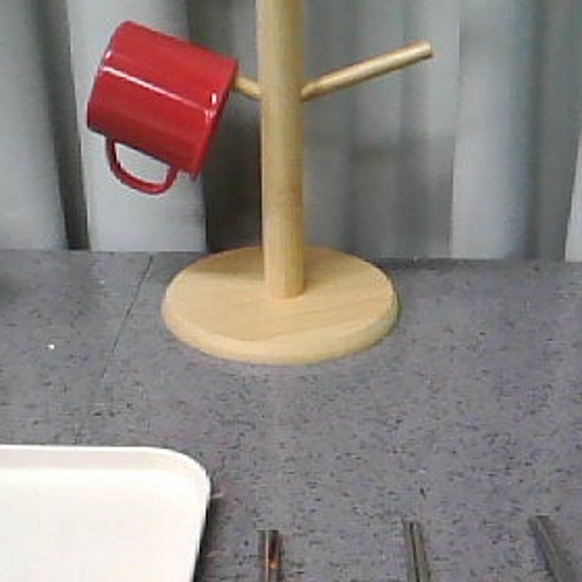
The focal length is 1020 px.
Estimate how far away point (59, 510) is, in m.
0.471
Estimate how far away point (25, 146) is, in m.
0.695
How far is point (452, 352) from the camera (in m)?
0.617
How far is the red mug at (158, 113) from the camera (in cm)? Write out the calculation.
Real span ≈ 7.1 cm
Endpoints: (92, 89), (212, 134)
Span in pixels = √((212 - 92)² + (134 - 89)²) = 128 px
Distance from the camera = focal length · real span / span in pixels = 1020 · 7.1 / 128 = 56.6 cm
